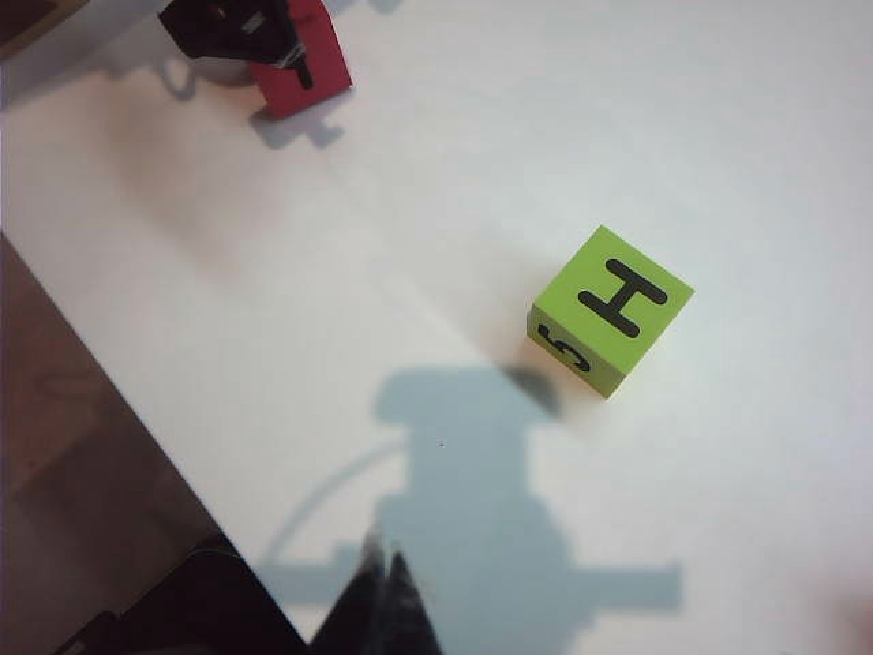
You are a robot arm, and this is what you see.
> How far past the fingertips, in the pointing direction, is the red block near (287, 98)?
0.314 m
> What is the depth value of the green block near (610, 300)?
0.274 m
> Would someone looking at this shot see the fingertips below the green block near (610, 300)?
Yes
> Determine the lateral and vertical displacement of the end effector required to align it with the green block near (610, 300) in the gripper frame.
Right: 0.079 m and down: 0.052 m
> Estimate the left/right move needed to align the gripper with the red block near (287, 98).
Left: 0.089 m
